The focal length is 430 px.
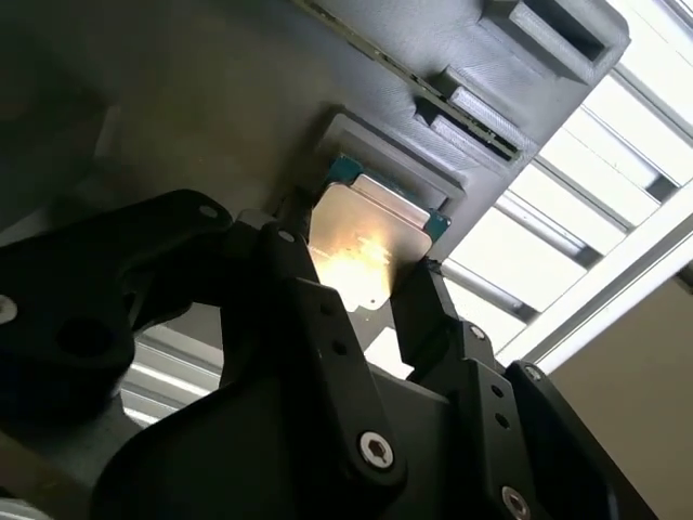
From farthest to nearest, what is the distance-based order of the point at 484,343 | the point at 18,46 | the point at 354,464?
the point at 18,46 > the point at 484,343 > the point at 354,464

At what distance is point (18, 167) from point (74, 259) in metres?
0.062

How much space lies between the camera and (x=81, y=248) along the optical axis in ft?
0.250

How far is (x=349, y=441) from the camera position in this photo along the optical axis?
6.1 centimetres

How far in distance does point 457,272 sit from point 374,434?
147mm

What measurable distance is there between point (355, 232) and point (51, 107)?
0.114 m

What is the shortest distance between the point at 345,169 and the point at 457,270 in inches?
3.52

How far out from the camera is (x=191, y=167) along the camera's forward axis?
165mm

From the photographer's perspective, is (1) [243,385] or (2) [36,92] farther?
(2) [36,92]

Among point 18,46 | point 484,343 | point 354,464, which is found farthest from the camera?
point 18,46

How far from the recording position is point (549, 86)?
149 millimetres

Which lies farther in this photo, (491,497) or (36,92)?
(36,92)

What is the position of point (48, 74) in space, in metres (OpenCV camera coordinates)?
(-0.103, -0.064, 0.147)

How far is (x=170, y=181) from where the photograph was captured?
0.168 metres

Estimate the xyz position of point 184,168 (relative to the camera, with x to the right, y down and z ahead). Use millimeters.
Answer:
(-62, -35, 166)

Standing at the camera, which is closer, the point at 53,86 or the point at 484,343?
the point at 484,343

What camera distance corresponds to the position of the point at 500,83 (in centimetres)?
14.9

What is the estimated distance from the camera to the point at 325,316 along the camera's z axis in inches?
3.33

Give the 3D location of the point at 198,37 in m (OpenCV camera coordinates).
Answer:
(-0.049, -0.074, 0.142)

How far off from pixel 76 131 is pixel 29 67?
3.3 cm

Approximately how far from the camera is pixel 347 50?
5.69 inches

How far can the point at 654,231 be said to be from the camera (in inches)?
7.53

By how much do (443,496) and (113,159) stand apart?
161 millimetres
